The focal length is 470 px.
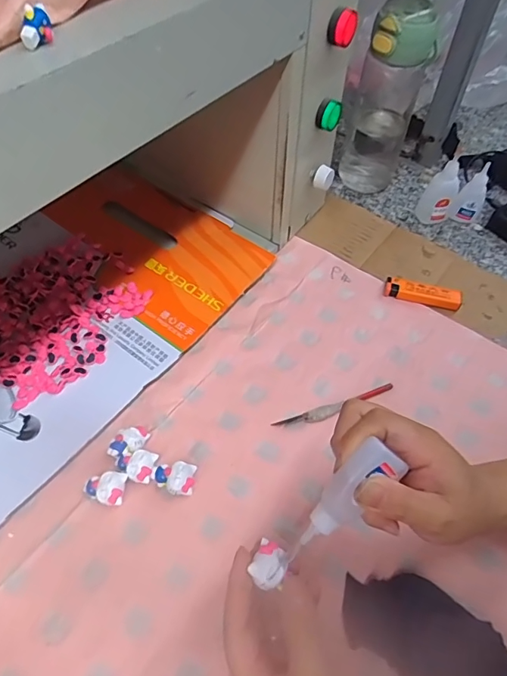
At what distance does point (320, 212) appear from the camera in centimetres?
59.1

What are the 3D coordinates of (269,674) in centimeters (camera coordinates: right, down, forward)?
(0.9, 18.9, 26.4)

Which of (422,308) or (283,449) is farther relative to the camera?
(422,308)

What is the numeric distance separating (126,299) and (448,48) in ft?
2.00

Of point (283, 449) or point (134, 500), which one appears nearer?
point (134, 500)

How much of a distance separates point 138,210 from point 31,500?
345mm

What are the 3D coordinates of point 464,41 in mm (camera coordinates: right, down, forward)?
(316, -445, 706)

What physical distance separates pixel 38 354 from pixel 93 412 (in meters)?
0.09

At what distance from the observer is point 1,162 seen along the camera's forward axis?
23.1cm

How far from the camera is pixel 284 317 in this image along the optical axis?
1.638 feet

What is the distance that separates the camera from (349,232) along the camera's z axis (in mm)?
580

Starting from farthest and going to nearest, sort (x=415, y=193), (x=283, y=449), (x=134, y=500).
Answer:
(x=415, y=193) > (x=283, y=449) > (x=134, y=500)

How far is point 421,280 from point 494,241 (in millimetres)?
124

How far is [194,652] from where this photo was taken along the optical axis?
0.33 meters

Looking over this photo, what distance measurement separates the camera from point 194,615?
0.34 meters

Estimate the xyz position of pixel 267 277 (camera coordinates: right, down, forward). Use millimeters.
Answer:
(16, -69, 536)

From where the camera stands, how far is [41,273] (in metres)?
0.50

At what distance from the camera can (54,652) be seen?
1.065 feet

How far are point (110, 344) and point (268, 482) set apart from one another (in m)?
0.20

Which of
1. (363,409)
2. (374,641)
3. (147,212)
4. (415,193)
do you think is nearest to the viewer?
(363,409)

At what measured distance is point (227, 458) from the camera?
409mm

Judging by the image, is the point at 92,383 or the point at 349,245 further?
the point at 349,245

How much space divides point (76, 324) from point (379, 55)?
1.389ft
